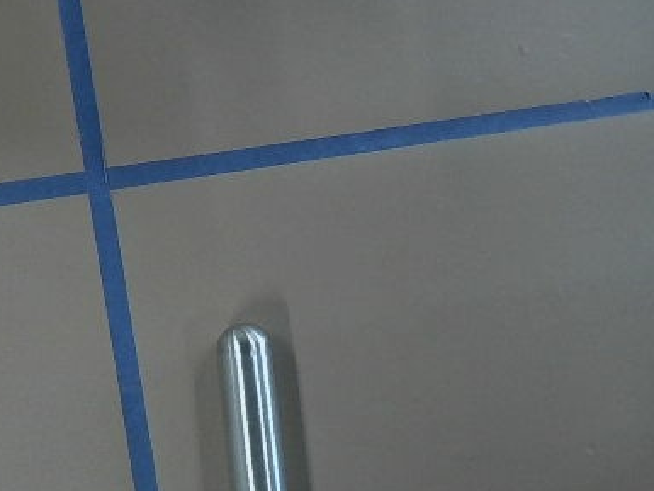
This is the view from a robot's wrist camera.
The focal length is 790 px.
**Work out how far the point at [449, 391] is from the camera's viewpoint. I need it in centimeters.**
approximately 36.7 centimeters

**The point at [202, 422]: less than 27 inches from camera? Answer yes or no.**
yes

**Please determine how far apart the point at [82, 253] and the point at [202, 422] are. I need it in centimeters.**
approximately 9.1 centimeters

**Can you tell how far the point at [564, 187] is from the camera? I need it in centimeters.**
approximately 38.1 centimeters

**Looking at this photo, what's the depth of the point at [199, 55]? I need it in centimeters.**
approximately 35.7 centimeters

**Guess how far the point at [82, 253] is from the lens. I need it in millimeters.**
approximately 344 millimeters

